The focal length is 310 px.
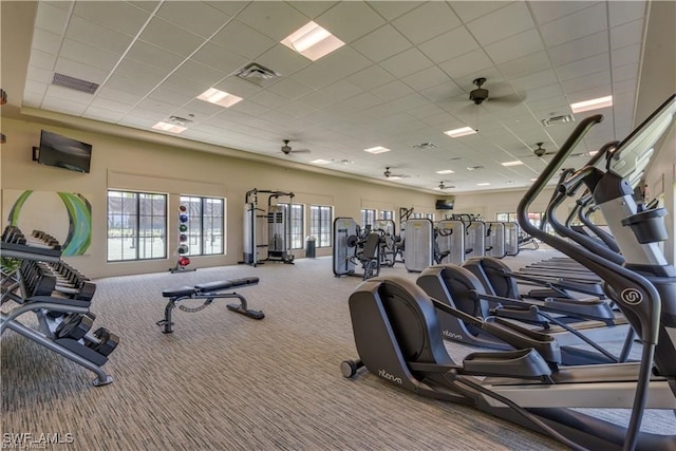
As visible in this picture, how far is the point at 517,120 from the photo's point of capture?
6418 mm

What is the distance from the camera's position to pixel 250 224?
9.29 m

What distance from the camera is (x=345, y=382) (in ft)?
7.57

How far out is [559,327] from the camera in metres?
2.90

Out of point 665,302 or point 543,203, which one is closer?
point 665,302

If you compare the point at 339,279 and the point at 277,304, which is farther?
the point at 339,279

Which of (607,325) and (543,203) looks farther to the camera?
(543,203)

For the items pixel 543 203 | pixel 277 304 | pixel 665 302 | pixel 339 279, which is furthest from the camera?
pixel 543 203

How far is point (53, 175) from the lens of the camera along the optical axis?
6.35 meters

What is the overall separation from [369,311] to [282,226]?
8.28 meters

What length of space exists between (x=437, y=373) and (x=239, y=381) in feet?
4.75

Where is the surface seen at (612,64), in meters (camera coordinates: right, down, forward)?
(3.74, -2.19, 4.23)

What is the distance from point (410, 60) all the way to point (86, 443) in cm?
485

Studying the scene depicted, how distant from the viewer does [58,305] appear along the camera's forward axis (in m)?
2.13

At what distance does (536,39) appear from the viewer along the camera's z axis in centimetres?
370

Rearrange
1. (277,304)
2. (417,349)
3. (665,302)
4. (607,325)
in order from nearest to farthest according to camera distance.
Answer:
(665,302)
(417,349)
(607,325)
(277,304)

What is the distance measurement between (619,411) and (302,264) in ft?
26.9

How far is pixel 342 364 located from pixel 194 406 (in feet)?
3.45

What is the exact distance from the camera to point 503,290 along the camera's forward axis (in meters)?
3.92

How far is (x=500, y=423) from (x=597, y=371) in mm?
592

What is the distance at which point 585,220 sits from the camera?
2049mm

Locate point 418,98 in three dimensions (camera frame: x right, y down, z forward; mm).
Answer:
(1421, -2229, 5457)

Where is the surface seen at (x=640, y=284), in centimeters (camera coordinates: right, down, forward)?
(126, 25, 129)
